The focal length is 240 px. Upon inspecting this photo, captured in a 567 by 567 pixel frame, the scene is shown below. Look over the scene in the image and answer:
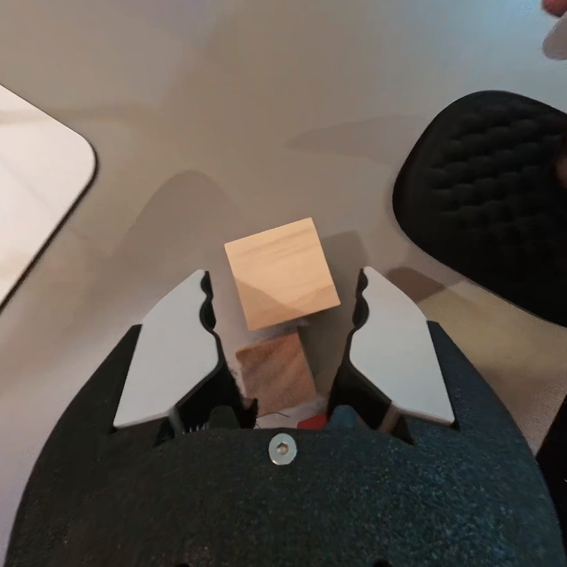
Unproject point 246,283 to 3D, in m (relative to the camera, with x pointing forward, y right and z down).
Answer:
(0.129, -0.020, 0.000)

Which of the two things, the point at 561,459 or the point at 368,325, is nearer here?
the point at 368,325

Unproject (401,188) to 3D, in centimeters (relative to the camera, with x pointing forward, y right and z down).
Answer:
(16.9, 8.4, -6.7)

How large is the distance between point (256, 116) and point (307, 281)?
152 mm

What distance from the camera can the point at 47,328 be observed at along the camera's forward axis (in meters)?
0.18

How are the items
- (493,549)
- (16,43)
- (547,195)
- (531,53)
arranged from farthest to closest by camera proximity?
(16,43) → (531,53) → (547,195) → (493,549)

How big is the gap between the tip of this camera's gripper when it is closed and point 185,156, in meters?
0.13

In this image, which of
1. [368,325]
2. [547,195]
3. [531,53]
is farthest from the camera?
[531,53]

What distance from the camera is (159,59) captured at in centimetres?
20.0

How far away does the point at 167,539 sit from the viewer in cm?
3.9

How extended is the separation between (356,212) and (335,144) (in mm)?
57

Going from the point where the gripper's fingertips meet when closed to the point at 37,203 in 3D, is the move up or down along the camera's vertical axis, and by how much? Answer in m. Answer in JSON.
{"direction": "up", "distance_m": 0.055}

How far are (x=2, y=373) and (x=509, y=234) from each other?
0.37 meters

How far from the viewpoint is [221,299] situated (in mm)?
179

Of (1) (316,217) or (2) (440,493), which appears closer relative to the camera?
(2) (440,493)

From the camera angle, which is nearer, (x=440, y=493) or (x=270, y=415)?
(x=440, y=493)

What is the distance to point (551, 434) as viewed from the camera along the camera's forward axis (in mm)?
162

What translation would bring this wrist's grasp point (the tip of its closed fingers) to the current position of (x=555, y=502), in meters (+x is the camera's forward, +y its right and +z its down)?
(0.014, 0.181, 0.154)

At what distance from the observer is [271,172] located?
18.7 centimetres

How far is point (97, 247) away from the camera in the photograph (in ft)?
0.61

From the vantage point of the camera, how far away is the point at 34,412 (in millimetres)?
177

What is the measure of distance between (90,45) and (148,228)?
172mm

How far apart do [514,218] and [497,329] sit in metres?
0.08

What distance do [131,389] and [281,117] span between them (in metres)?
0.21

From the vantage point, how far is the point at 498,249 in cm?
15.4

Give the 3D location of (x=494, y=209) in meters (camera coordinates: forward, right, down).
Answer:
(0.157, 0.139, -0.049)

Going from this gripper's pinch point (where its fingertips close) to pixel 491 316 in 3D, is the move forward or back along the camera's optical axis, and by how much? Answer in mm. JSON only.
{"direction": "forward", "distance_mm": 25}
